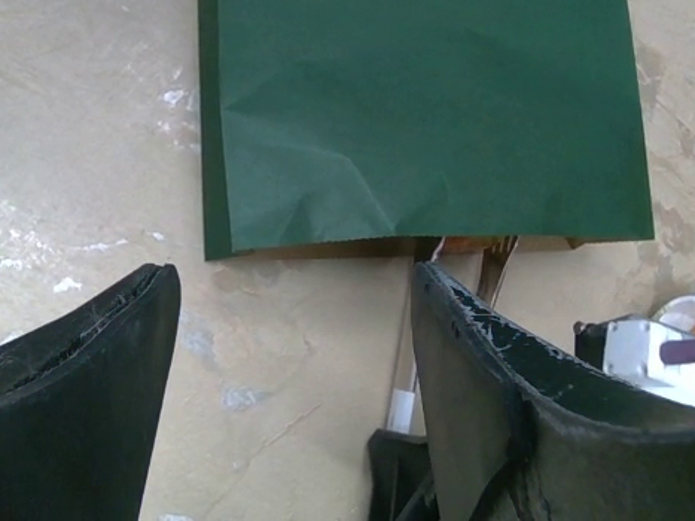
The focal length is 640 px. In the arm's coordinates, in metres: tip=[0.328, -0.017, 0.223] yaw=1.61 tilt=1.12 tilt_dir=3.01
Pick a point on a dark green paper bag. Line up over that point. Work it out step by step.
Dark green paper bag: pixel (423, 96)
Going straight down, the gripper lands at: (182, 306)
Gap right in the image ≈ 0.098 m
Gap up in the image ≈ 0.097 m
Image right, in the arm's axes = (cos(yaw), sin(yaw)) = (cos(1.61), sin(1.61)) = (-0.039, 0.999)
Image up, in the arm's axes = (-sin(yaw), cos(yaw)) = (-0.999, -0.039)
Move = gap right × image right + gap up × image up = 0.098 × (-0.039, 0.999) + 0.097 × (-0.999, -0.039) = (-0.101, 0.094) m
Target = tip + move = (0.328, -0.017) + (-0.101, 0.094) = (0.227, 0.077) m
Length of the move = √((-0.101)² + 0.094²) = 0.138 m
Lined up already (within 0.02 m)? 0.138 ≥ 0.02, so no
